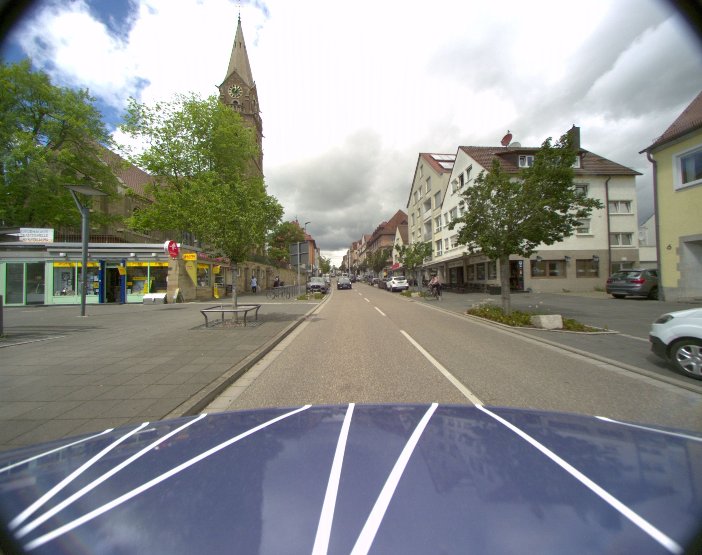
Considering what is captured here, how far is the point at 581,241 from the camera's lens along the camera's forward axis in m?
18.2

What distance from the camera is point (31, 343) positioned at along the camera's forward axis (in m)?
5.88

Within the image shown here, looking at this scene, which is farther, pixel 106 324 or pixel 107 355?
pixel 106 324

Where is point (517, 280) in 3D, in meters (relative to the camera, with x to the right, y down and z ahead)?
(12.66, 0.01, 18.83)

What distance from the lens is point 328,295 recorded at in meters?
22.9

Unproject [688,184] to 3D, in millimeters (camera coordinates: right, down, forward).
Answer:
(14823, -4224, 10856)

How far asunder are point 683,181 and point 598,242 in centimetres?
807

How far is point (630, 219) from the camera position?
1848 cm

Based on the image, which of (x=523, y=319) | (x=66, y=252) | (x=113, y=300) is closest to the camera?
(x=523, y=319)

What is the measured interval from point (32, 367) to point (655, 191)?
21956 mm

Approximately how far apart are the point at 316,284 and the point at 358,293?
4696 mm

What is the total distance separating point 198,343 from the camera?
621 cm

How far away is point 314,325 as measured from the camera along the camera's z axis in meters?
9.05

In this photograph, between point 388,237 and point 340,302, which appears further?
point 388,237

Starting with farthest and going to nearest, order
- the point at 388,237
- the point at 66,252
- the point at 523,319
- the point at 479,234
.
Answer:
the point at 388,237 → the point at 66,252 → the point at 479,234 → the point at 523,319

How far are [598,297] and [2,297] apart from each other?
34849 millimetres

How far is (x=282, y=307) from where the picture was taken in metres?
13.5

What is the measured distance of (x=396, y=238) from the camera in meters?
46.3

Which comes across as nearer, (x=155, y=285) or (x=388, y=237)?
(x=155, y=285)

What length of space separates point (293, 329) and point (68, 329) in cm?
719

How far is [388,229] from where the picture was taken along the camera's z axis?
173 ft

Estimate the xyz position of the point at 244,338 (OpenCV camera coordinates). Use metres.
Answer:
(-2.96, 1.58, 6.73)

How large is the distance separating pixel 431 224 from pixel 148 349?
31.9 m
